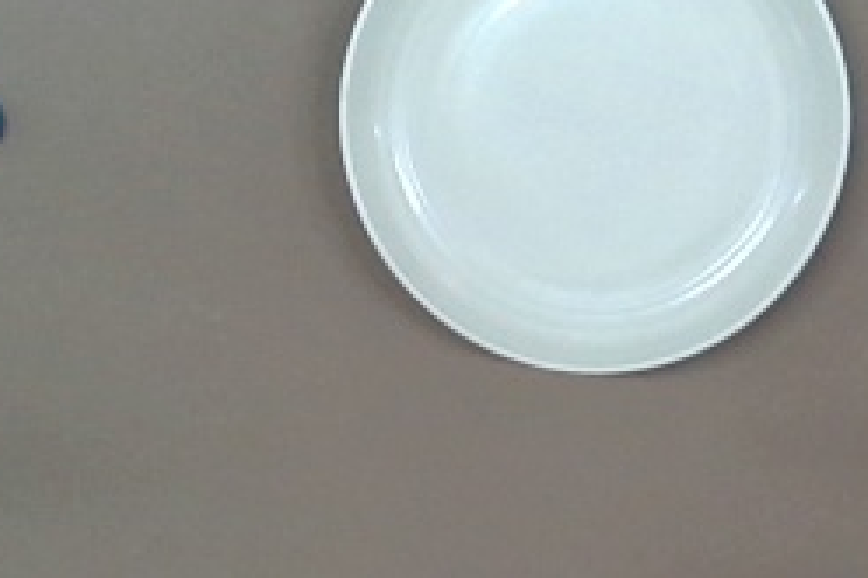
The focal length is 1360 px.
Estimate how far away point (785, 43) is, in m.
0.531
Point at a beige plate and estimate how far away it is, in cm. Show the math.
Location: (596, 113)
Edges: (341, 115), (852, 115)
Span in the image = 852 - 341 = 511 px
True span ≈ 19.9 cm
Distance = focal length * true span / span in the image = 1360 * 19.9 / 511 = 53.0 cm
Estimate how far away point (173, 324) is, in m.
0.572
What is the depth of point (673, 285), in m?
0.559
